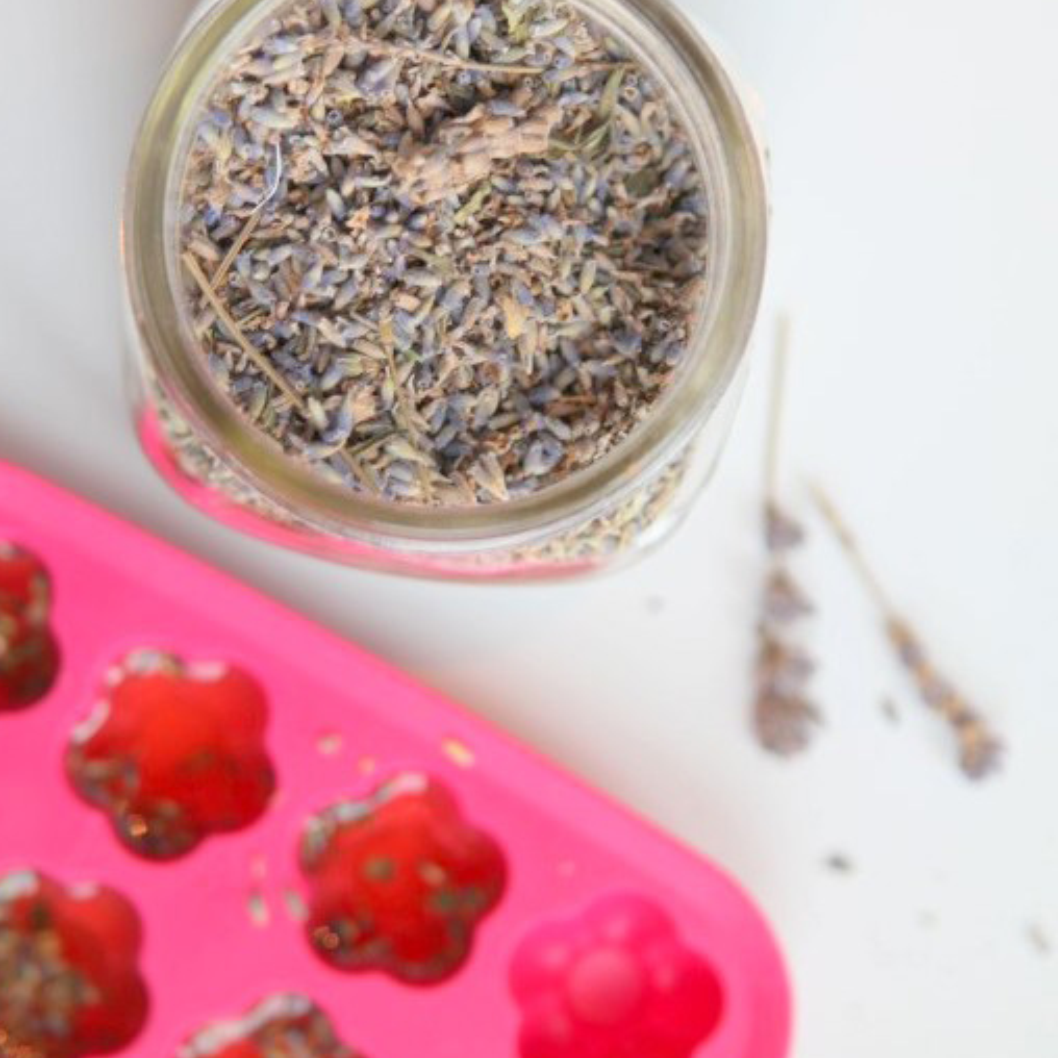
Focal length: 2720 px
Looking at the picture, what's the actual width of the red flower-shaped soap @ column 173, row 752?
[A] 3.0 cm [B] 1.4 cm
[A]

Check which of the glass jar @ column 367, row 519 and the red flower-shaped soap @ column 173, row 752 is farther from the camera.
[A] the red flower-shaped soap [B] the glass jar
[A]

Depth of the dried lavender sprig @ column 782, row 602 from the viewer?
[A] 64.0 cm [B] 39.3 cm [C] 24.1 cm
[B]

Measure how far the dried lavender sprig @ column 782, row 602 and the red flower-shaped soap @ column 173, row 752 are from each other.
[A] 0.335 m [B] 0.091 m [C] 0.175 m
[B]

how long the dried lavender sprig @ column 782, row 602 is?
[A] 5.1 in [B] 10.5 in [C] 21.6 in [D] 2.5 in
[D]

